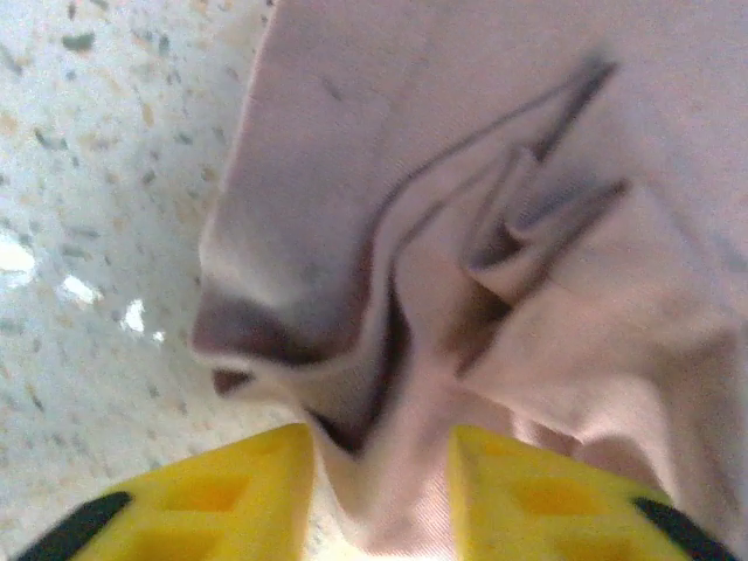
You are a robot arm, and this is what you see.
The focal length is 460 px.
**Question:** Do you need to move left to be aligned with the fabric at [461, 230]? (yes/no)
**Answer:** No.

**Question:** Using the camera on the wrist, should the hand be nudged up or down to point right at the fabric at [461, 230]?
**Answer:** Up.

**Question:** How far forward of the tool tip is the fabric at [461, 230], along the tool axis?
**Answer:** 1.5 centimeters.

